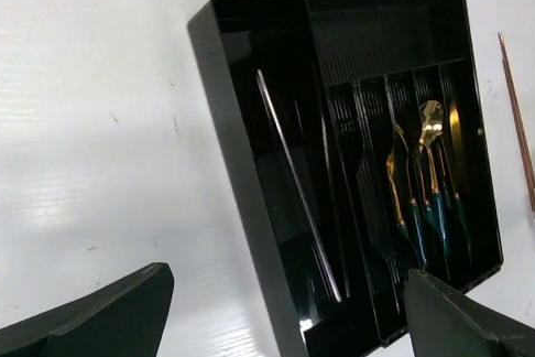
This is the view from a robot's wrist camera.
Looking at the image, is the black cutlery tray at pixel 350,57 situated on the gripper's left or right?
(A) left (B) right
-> B
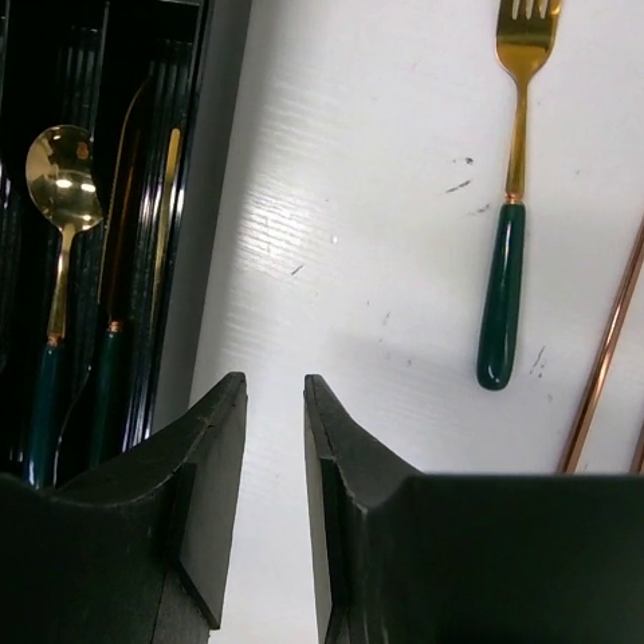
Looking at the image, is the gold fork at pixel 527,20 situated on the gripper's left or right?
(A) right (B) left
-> A
